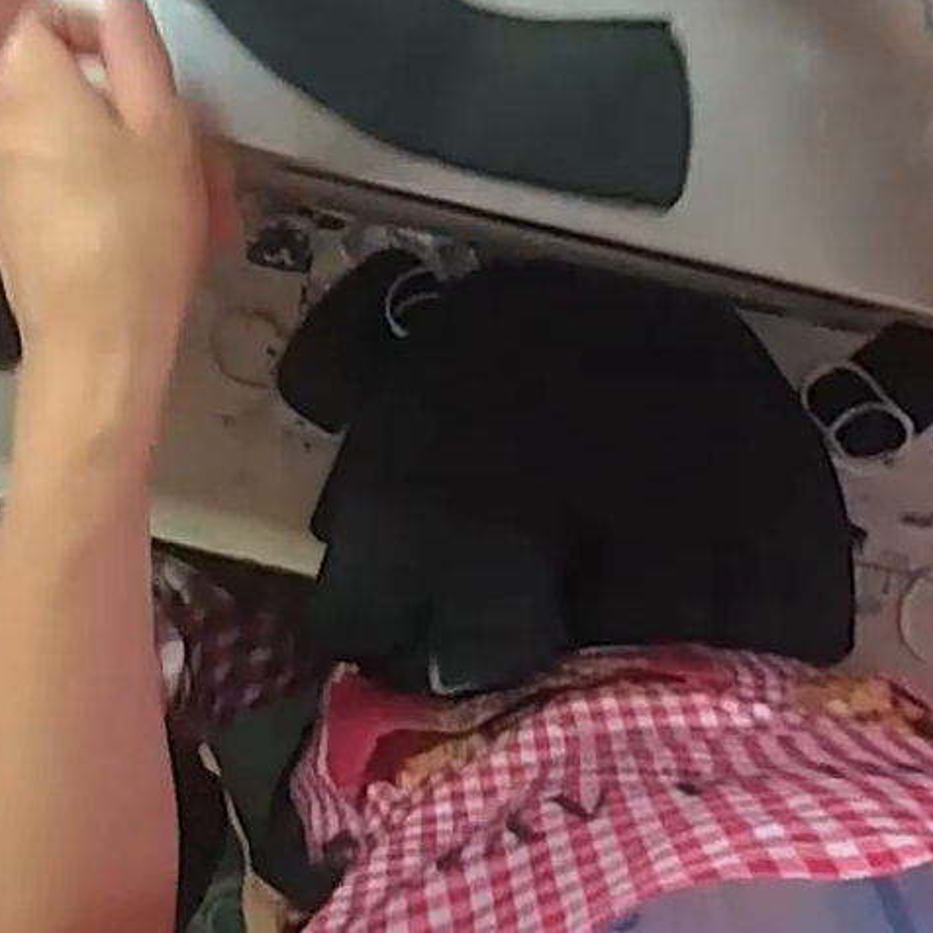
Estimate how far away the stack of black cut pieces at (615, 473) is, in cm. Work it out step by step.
Endpoints: (312, 521), (852, 525)
Real size ~ 24.3 cm
Size in pixels = sqrt((852 - 312)**2 + (525 - 521)**2) = 540 px
Focal length ~ 1160 px
Distance from the camera = focal length * real size / size in pixels = 1160 * 24.3 / 540 = 52.2 cm
